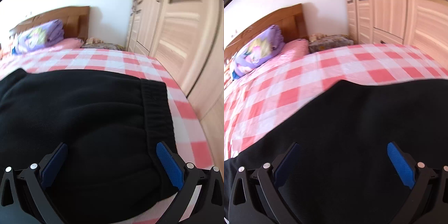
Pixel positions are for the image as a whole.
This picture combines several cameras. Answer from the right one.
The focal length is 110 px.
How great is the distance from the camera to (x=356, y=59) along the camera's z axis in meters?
0.293

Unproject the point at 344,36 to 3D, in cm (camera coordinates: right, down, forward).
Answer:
(10.3, -108.6, 125.0)

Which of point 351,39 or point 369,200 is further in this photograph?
point 351,39

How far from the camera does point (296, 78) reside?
27.8cm

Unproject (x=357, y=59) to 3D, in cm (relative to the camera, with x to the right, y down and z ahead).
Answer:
(6.2, -16.0, 29.3)

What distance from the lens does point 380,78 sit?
22.8cm

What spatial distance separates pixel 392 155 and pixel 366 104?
0.092m

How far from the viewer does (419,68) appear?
24.3cm

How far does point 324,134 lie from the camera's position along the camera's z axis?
0.152 meters

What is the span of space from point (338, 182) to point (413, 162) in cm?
9.3

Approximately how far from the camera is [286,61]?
2.267ft

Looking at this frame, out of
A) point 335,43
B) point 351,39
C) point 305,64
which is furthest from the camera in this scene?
point 351,39

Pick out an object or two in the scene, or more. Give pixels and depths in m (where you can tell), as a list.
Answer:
- checked bed (327,69): 0.280 m
- wardrobe (413,26)

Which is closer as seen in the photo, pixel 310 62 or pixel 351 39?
pixel 310 62

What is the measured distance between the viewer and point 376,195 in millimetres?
95

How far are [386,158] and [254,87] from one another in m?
0.466

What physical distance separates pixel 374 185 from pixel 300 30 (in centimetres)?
172.5

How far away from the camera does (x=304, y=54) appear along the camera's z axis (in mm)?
872
